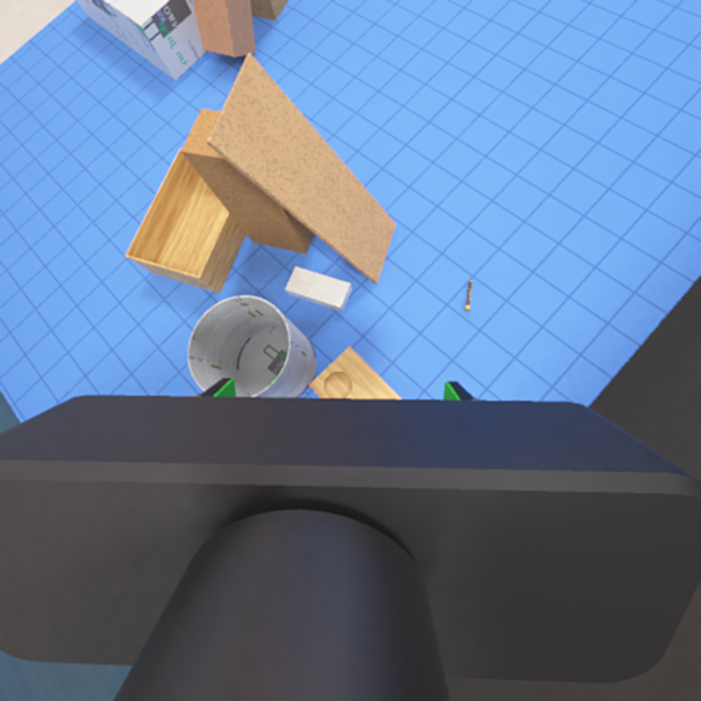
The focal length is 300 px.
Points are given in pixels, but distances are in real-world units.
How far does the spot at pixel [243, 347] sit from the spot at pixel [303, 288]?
About 0.095 m.
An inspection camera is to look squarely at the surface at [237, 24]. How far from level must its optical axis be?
About 0 deg.
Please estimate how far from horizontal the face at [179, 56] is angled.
About 90 deg.
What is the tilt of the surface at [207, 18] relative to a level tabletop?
About 62 deg.
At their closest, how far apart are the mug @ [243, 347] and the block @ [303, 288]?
About 0.037 m.
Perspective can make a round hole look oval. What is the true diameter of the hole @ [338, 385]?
About 0.029 m.
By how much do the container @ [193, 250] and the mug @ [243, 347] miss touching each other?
About 0.074 m.
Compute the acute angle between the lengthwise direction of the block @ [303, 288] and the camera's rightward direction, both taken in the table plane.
About 21 deg.
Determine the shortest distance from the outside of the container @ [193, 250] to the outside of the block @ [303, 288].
About 0.084 m.
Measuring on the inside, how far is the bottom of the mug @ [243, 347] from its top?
About 0.085 m.
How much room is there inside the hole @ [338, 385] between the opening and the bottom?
About 0.008 m.
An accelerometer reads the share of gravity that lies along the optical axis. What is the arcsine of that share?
About 75 deg.
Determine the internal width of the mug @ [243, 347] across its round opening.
About 0.087 m.
